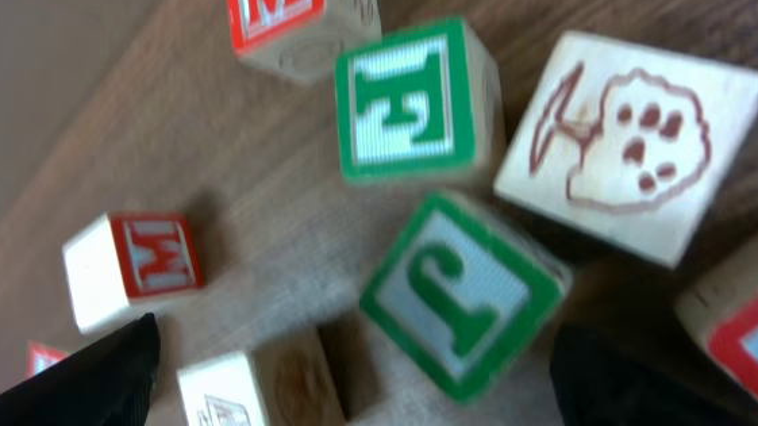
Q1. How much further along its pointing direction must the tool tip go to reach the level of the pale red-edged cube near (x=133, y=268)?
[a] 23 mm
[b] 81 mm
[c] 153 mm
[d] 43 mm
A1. d

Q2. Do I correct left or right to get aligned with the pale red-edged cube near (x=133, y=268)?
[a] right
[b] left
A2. b

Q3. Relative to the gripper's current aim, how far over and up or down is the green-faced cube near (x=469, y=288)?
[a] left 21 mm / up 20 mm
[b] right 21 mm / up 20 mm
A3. b

